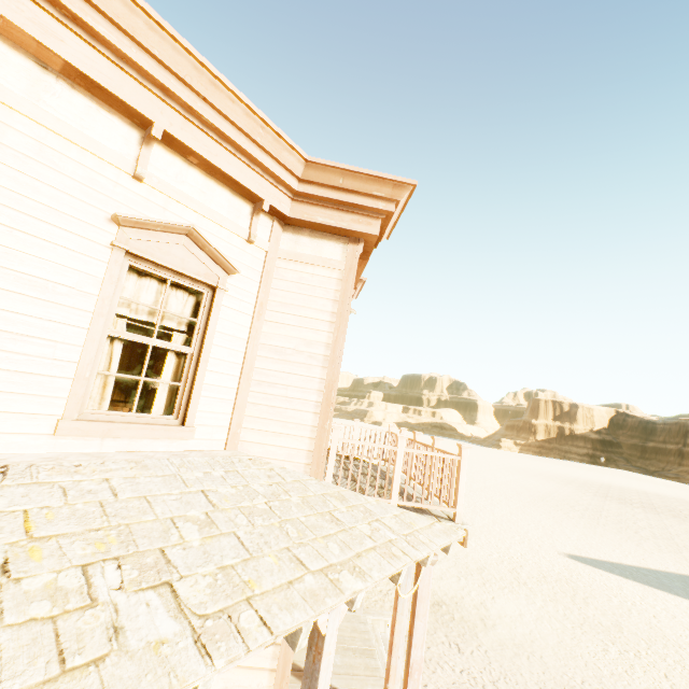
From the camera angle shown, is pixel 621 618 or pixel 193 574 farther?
pixel 621 618

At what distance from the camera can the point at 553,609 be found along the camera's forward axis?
32.6 feet

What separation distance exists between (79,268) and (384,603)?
9.91 metres

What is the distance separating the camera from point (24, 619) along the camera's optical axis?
5.48 feet

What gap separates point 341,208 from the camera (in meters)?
4.90

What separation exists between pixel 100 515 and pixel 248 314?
2.70 metres

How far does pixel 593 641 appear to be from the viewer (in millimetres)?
8672

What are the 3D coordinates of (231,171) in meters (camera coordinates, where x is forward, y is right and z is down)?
(4.13, -1.35, -2.07)

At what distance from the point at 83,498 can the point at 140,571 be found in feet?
2.81

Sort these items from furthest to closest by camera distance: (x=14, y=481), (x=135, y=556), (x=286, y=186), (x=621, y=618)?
(x=621, y=618)
(x=286, y=186)
(x=14, y=481)
(x=135, y=556)

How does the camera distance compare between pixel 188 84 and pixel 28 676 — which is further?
pixel 188 84

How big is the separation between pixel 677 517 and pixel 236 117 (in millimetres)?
43197

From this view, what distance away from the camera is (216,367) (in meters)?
4.25

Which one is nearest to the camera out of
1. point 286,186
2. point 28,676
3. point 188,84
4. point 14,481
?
point 28,676

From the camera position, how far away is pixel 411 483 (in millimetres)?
6734

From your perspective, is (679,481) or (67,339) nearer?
(67,339)

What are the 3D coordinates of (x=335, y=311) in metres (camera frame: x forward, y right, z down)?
(4.92, -0.13, -0.47)

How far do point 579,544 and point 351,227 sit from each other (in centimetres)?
2018

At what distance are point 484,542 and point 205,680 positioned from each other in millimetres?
16286

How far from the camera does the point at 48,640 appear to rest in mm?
1625

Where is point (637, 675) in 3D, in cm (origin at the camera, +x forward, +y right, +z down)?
(760, 647, 730)

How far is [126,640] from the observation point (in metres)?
1.75

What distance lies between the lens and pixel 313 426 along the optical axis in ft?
15.2
